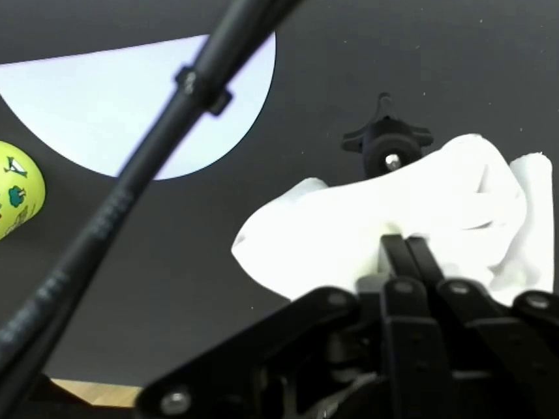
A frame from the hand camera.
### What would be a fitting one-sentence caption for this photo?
A black robotic gripper reaches down to a crumpled white cloth on a dark surface.

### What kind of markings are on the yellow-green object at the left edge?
It has small printed pictures on it, including a green one shaped like a tree.

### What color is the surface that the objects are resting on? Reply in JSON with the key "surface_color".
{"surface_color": "black"}

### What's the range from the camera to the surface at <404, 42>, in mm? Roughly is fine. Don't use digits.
four hundred two millimetres

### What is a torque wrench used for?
It is used to tighten bolts or nuts to a specific torque.

